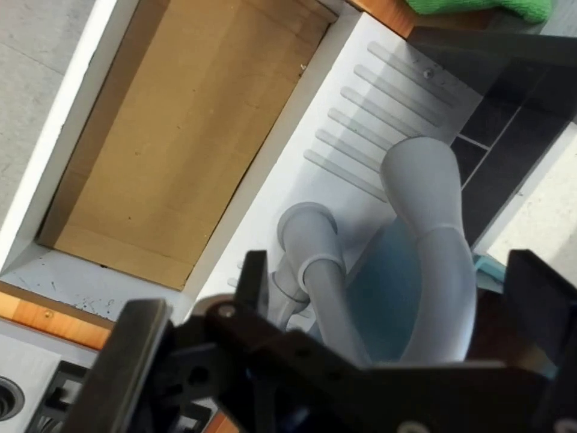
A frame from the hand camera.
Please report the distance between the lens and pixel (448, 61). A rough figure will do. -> 29 cm
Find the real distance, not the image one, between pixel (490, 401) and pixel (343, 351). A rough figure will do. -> 14 cm
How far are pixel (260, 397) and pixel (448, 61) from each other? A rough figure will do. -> 27 cm
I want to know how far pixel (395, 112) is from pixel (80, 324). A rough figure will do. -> 31 cm
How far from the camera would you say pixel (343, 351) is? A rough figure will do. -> 22 cm
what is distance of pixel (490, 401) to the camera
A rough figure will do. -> 8 cm
